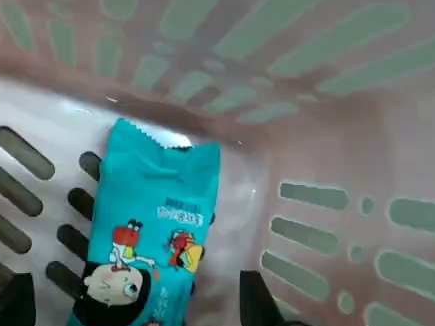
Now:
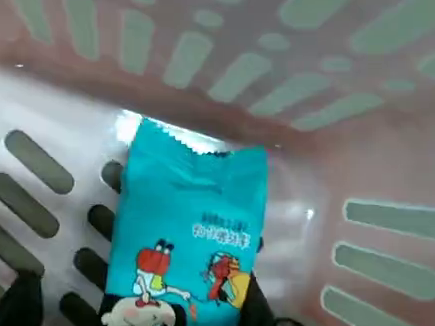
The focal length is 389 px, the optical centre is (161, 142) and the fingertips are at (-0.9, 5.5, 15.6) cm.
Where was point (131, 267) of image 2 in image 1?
[108, 241]
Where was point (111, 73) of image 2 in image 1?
[87, 77]
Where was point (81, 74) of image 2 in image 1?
[61, 77]
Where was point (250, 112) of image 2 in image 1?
[203, 109]
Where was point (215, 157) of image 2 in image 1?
[178, 151]
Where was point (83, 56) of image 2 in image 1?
[63, 64]
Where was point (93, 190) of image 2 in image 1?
[71, 176]
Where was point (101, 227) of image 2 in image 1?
[79, 206]
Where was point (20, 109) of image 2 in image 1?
[6, 107]
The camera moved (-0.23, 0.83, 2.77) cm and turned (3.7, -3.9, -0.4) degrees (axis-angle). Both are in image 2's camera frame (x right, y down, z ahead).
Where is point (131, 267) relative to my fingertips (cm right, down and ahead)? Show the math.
Same point in image 1: (108, 241)
Lens distortion: small
With the camera's turn undone = (108, 241) rotated by (-3.7, 3.9, 0.4) degrees = (133, 267)
Shift in x = 133 − 131 = 2 px, too small to triangulate
Depth by eye ≈ 12.3 cm
Right of the camera = (x − centre x) × depth / focal length = (131 − 161) × 12.3 / 389 = -0.9 cm
Down from the camera = (y − centre y) × depth / focal length = (267 − 142) × 12.3 / 389 = 4.0 cm
Offset = (right, down, depth) − fingertips = (-0.9, 4.0, 12.3) − (-0.9, 5.5, 15.6) = (0.0, -1.5, -3.3) cm
Between the fingers? no
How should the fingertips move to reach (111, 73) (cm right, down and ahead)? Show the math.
Same point in image 1: (87, 77)
Lens distortion: small
With the camera's turn undone = (87, 77) rotated by (-3.7, 3.9, 0.4) degrees = (115, 103)
Shift in y = 103 − 73 = 30 px
Pixels from centre = 103 − 142 = -39 px
Depth = (focal length × move down − pixels from centre × move ahead) / shift = (389 × 0.83 − (-39) × 2.77) / 30 = (322.87 − (-108.03)) / 30 = 430.9 / 30 = 14.4 cm
Right of the camera = (x − centre x) × depth / focal length = (111 − 161) × 14.4 / 389 = -1.9 cm
Down from the camera = (y − centre y) × depth / focal length = (73 − 142) × 14.4 / 389 = -2.6 cm
Offset = (right, down, depth) − fingertips = (-1.9, -2.6, 14.4) − (-0.9, 5.5, 15.6) = (-1.0, -8.1, -1.2) cm
Between the fingers? no
